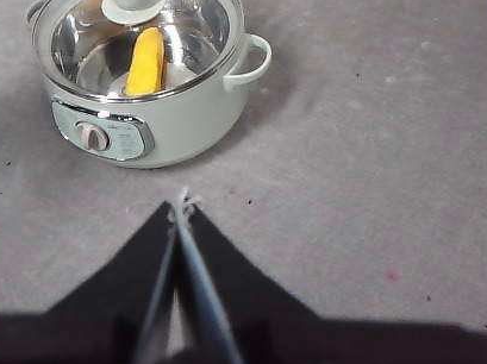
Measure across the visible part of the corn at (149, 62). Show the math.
Actual size ~ 4.0 cm
Edge pixels: (131, 60), (164, 64)
Size in pixels = sqrt((164 - 131)**2 + (64 - 60)**2) = 33 px
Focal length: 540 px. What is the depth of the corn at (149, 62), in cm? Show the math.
Distance = focal length * actual size / size in pixels = 540 * 4.0 / 33 = 65.5 cm
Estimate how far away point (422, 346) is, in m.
0.055
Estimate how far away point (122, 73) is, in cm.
69.1
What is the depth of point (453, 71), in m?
0.678
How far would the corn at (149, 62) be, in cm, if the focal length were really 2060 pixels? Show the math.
Distance = focal length * actual size / size in pixels = 2060 * 4.0 / 33 = 249.7 cm
